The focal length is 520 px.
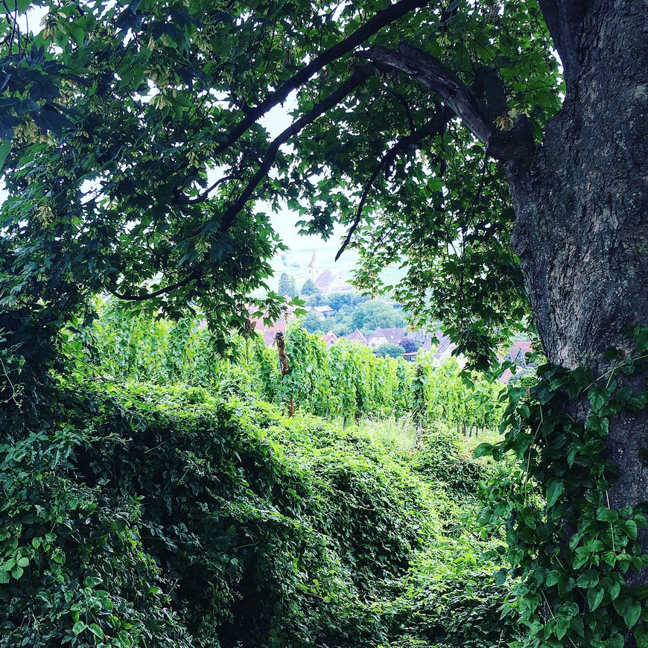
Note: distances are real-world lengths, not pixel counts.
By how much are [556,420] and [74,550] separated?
297 centimetres

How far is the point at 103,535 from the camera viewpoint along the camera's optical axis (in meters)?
3.43

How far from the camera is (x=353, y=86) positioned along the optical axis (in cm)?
432

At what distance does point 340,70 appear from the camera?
14.4 feet

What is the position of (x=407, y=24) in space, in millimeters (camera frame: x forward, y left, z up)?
(4562, -735, 2622)

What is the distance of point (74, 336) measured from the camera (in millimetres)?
8234

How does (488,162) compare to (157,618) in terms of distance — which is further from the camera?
(488,162)

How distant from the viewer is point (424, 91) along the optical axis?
499 centimetres

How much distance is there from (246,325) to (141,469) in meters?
1.75

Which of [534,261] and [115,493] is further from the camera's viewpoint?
[115,493]

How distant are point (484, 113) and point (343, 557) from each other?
5.16 m

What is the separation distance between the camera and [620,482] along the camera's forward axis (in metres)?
2.34

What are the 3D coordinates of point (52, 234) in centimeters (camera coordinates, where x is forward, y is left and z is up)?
(369, 192, 64)

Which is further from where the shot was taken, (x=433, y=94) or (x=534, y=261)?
(x=433, y=94)

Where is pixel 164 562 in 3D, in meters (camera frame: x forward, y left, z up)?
(4.20, 1.29, -1.93)

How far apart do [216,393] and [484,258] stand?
426 cm

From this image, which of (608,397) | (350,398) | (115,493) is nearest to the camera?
(608,397)

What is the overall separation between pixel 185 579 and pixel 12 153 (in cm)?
366

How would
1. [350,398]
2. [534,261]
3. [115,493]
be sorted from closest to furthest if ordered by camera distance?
[534,261] < [115,493] < [350,398]

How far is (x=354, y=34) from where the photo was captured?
387 centimetres

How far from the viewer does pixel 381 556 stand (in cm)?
668

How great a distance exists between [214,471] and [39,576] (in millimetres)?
2073

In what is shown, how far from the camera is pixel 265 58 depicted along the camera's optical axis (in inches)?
168
